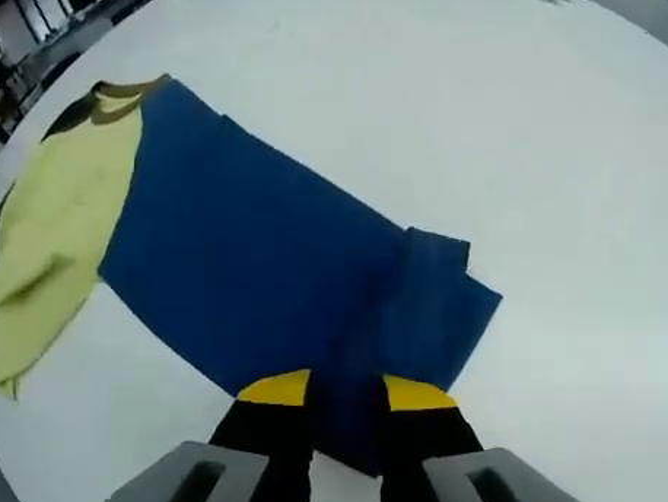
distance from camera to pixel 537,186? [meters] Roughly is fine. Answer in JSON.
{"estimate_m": 0.16}
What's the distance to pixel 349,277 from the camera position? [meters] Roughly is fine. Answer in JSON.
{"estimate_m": 0.15}
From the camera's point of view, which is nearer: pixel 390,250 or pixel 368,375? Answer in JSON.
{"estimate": "pixel 368,375"}
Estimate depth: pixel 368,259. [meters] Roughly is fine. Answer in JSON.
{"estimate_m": 0.15}
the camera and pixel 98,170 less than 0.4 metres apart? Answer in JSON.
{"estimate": true}
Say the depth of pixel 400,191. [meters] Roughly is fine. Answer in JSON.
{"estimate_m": 0.17}
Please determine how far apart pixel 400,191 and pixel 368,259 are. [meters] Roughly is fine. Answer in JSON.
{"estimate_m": 0.04}
